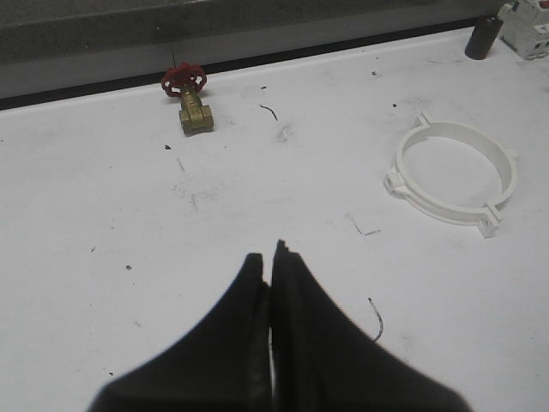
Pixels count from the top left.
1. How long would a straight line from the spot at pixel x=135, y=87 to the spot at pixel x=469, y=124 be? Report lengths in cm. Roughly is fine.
40 cm
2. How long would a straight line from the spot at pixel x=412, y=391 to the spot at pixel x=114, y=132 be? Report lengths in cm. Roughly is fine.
45 cm
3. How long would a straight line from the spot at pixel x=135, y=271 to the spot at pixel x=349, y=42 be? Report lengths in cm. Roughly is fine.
42 cm
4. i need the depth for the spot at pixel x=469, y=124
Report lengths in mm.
491 mm
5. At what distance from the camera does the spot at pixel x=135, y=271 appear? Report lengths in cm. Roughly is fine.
36 cm
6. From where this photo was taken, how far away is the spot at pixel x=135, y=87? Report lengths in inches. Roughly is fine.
20 in
